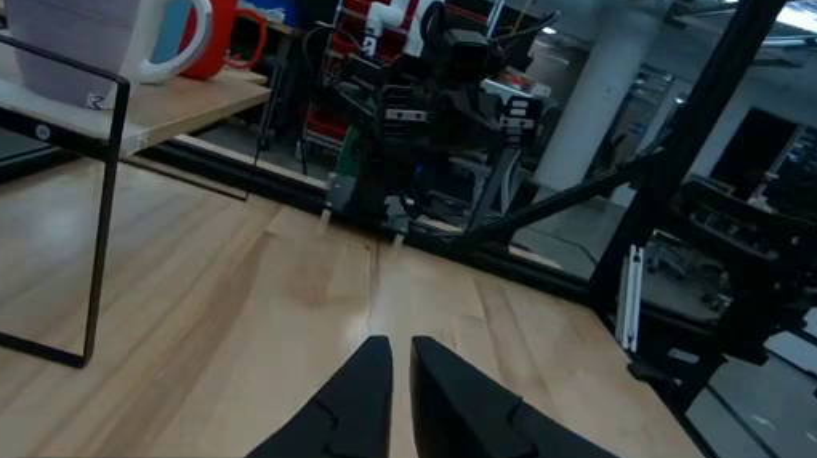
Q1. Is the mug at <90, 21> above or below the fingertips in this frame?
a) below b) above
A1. b

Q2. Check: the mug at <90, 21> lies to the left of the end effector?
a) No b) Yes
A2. b

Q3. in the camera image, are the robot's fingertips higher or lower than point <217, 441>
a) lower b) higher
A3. b

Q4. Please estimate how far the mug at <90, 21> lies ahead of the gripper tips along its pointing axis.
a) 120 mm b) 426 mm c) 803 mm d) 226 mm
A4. d

